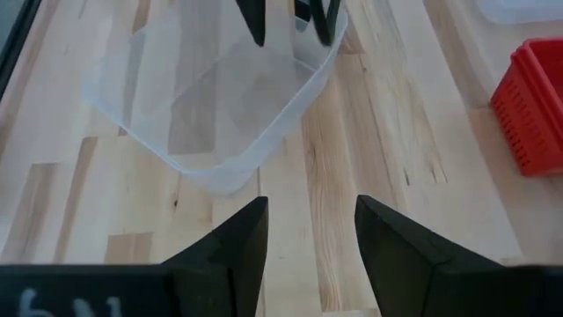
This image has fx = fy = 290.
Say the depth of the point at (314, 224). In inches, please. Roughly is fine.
The camera is 10 inches from the point at (314, 224).
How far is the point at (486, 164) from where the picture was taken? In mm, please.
The point at (486, 164) sits about 276 millimeters away.
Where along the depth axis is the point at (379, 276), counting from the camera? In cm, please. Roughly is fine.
The camera is 9 centimeters from the point at (379, 276).
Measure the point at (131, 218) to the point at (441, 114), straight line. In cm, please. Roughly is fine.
Around 32 centimeters.
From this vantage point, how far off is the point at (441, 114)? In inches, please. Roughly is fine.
Roughly 12 inches from the viewpoint.
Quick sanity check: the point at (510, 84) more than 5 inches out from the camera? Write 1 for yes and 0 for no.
1
